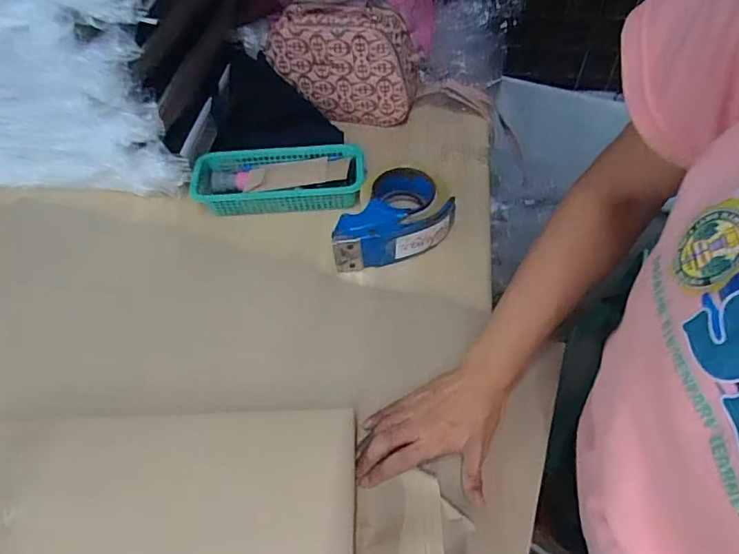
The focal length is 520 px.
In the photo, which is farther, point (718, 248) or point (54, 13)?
point (54, 13)

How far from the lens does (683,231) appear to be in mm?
238

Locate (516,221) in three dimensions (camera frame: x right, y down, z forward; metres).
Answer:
(0.249, -0.094, 0.883)

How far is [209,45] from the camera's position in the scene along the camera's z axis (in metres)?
0.810

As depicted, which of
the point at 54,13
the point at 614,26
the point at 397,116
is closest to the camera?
the point at 54,13

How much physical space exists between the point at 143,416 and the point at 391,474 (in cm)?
25.2

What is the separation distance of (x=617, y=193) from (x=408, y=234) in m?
0.269

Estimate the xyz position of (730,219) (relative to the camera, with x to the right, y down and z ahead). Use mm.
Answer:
(150, -24, 217)

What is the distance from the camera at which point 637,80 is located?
312 mm

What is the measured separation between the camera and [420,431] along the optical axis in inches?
19.34

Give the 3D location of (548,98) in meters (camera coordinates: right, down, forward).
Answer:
(0.354, -0.353, 1.031)

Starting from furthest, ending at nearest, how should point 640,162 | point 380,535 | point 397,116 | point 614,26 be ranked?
point 614,26, point 397,116, point 380,535, point 640,162

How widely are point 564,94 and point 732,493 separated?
988 mm

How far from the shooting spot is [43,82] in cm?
59.6

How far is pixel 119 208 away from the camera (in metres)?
0.743

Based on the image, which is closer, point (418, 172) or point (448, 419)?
point (448, 419)

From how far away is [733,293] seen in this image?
20.3 cm

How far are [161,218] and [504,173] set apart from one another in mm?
540

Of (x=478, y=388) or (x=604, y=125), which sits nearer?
(x=478, y=388)

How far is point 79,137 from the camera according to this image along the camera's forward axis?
2.188 ft

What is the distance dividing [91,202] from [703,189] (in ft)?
2.464

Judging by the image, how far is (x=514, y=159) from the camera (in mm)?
882
